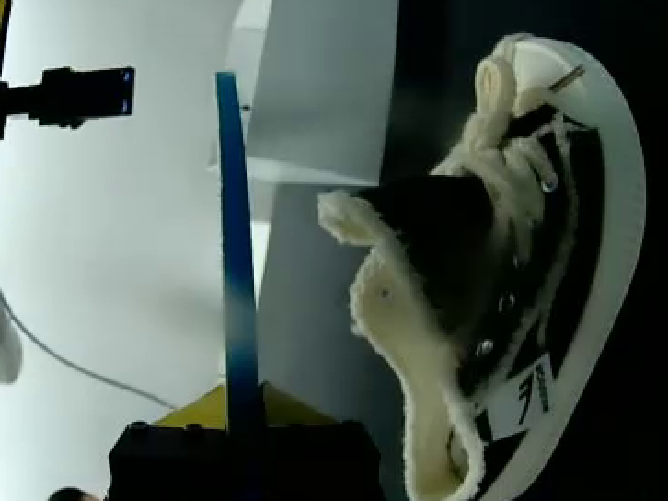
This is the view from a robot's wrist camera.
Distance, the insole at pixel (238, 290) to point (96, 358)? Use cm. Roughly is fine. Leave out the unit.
166

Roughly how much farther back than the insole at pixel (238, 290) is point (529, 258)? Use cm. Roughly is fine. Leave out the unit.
4

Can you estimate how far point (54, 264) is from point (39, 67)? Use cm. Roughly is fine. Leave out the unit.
86

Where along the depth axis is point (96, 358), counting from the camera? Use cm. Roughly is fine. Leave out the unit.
138

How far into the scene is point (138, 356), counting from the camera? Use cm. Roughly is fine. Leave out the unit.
146

